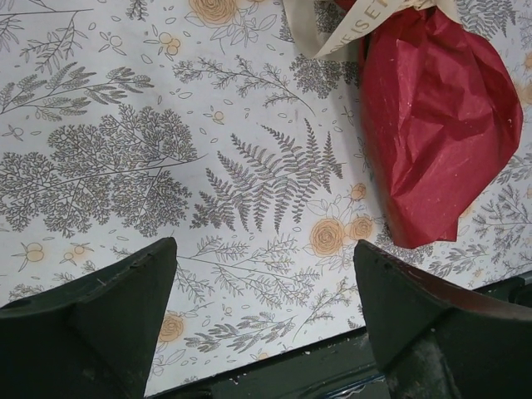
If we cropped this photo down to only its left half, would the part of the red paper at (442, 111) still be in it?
no
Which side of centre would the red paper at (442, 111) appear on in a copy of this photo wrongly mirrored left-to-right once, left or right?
left
